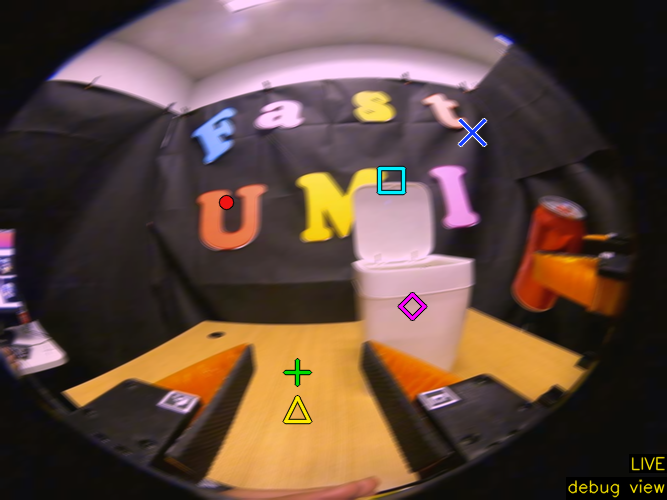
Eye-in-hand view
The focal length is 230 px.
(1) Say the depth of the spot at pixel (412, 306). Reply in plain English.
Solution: The spot at pixel (412, 306) sits 28.6 cm from the camera.
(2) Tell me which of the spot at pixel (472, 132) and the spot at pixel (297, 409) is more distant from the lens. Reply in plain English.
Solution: Between the spot at pixel (297, 409) and the spot at pixel (472, 132), the one that lies farther from the camera is the spot at pixel (472, 132).
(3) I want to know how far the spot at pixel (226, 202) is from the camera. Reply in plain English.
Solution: The camera sees the spot at pixel (226, 202) at a depth of 75.3 cm.
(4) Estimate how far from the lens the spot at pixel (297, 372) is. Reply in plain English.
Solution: Looking through the camera, the spot at pixel (297, 372) is about 39.9 cm away.
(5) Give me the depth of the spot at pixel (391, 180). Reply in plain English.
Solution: The distance from the camera to the spot at pixel (391, 180) is 77.8 cm.
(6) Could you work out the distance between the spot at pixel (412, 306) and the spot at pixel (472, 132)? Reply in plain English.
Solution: distance from the spot at pixel (412, 306) to the spot at pixel (472, 132) is roughly 100.6 cm
